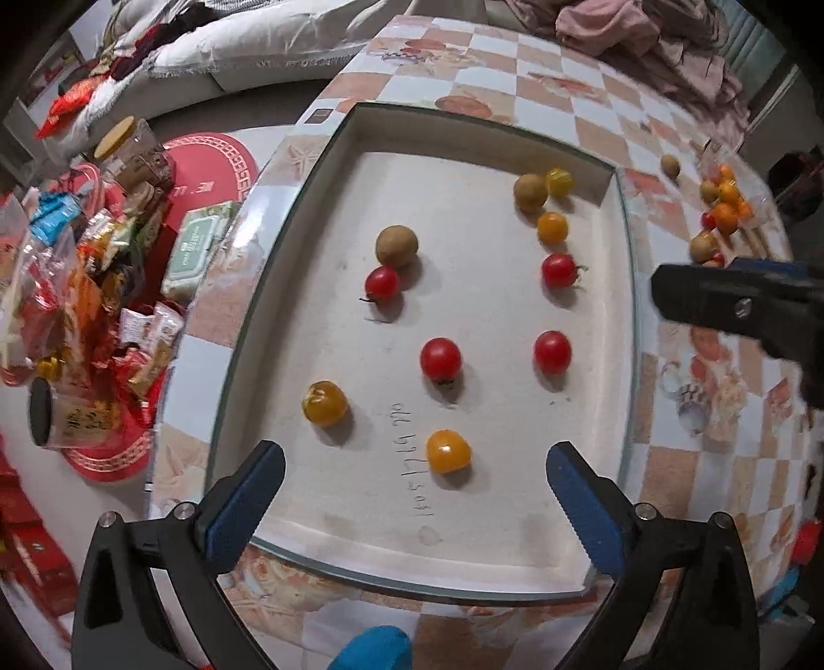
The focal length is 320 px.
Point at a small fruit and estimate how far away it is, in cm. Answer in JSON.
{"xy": [447, 450], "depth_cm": 14.5}
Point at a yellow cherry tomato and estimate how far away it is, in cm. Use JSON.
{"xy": [553, 229], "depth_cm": 17.7}
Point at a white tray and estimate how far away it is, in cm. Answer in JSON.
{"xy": [344, 515], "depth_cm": 15.1}
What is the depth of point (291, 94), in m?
0.92
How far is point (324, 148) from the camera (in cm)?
16.6
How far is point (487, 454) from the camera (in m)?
0.16
